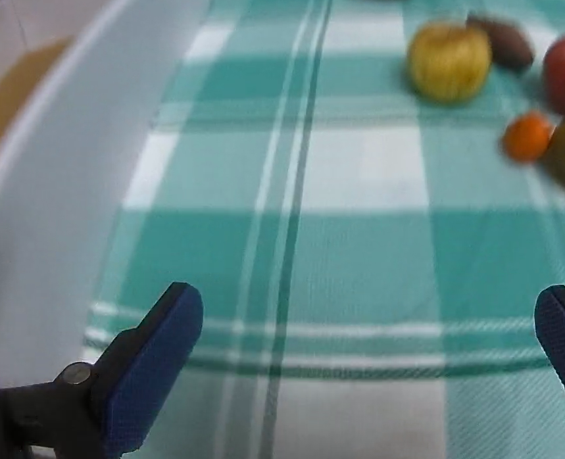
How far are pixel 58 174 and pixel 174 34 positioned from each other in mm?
211

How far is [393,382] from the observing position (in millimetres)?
174

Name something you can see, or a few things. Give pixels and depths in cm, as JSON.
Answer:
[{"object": "green-and-white checked cloth", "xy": [306, 156], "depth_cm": 26.5}, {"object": "white tray", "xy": [43, 103], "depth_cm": 18.1}]

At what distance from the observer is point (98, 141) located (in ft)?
0.780

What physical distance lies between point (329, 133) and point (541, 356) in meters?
0.196

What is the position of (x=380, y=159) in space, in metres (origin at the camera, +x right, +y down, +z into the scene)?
(0.063, -0.045, 0.253)

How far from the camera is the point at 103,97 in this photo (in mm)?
238

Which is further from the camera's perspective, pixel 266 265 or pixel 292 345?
pixel 266 265

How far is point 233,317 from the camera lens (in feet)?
0.685

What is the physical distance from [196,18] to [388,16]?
207 mm

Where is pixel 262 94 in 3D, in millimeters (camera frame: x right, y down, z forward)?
(-18, -107, 313)

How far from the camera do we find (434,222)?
0.219 metres

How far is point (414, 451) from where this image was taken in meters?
0.154

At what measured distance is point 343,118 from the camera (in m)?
0.281

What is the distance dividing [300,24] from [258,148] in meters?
0.185

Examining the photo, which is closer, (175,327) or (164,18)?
(175,327)

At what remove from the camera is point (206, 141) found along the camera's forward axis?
29.0cm

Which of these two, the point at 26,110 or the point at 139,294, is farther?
the point at 139,294
